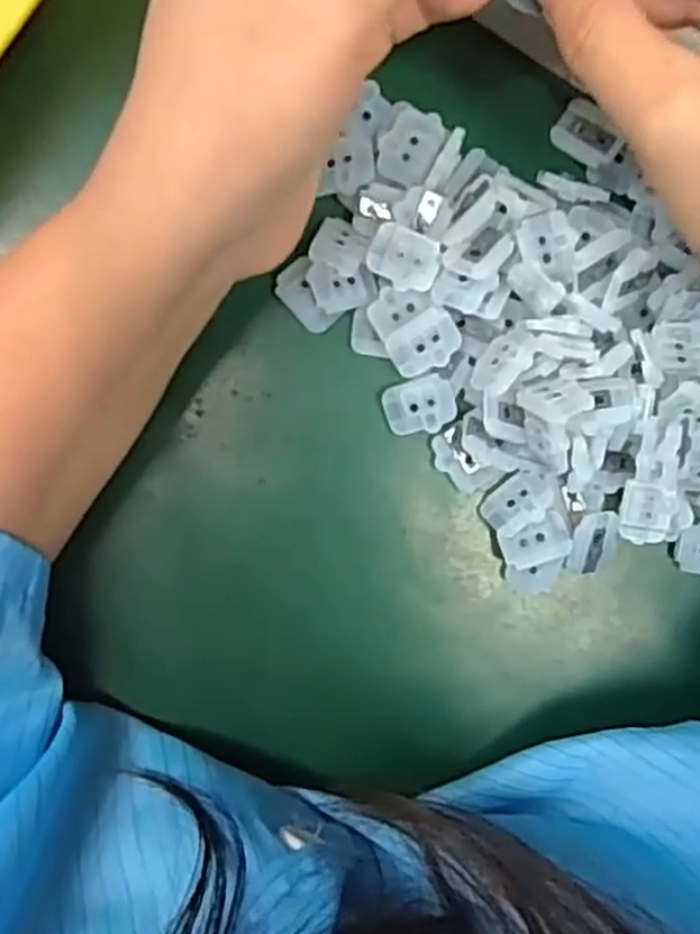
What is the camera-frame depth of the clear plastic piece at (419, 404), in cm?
26.3
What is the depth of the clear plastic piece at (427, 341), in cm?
25.6
